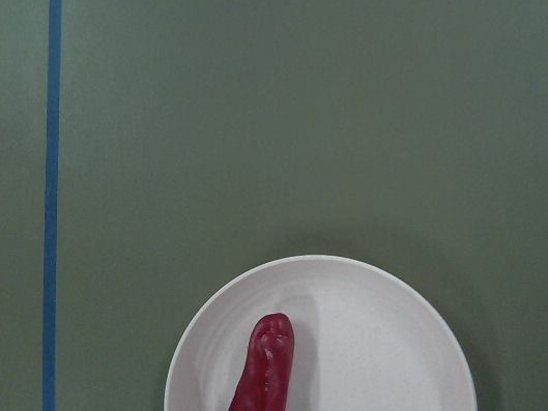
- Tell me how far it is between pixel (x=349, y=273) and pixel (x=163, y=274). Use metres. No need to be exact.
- 0.13 m.
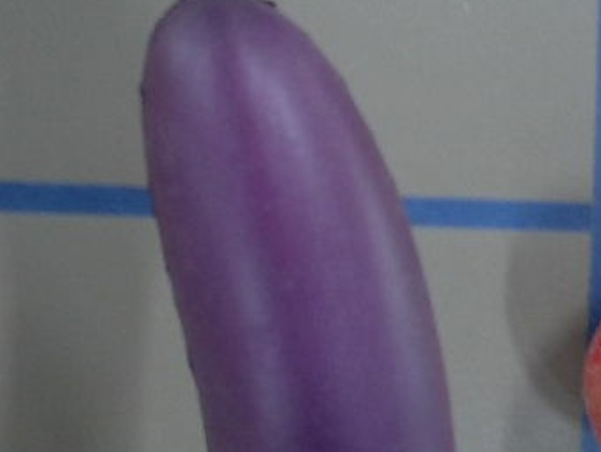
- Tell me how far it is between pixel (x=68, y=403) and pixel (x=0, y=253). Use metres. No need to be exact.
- 0.05 m.
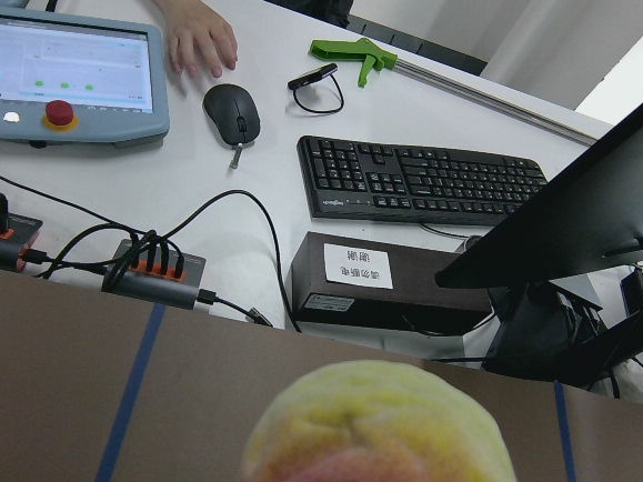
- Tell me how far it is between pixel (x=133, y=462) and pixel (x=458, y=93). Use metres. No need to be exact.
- 0.84 m.
